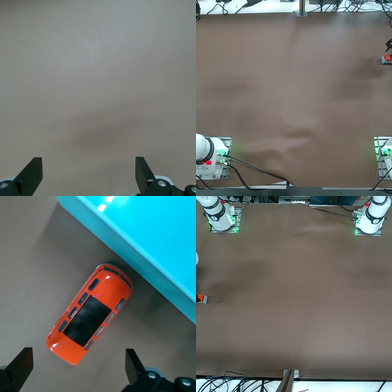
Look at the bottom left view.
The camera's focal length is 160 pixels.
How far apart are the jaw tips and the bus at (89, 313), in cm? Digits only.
4.3
